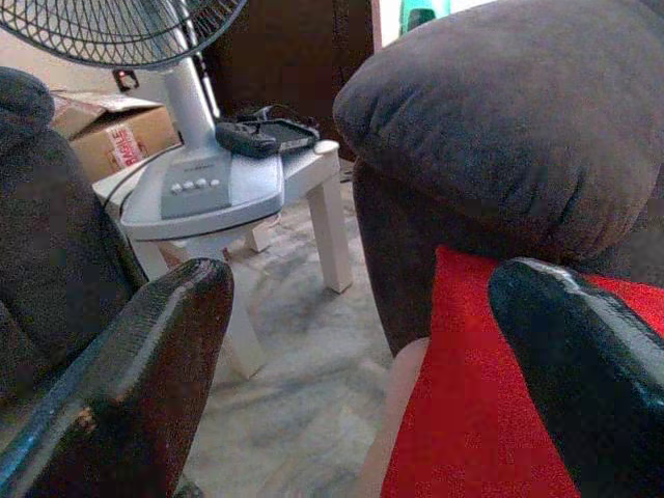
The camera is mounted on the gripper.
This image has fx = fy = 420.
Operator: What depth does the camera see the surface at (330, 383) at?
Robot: 31.6 inches
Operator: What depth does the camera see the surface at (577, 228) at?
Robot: 12.7 inches
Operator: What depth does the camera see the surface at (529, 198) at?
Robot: 12.5 inches
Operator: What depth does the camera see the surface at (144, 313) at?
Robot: 2.7 inches
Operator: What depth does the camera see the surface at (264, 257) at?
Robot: 43.6 inches
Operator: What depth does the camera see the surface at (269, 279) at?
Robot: 40.8 inches
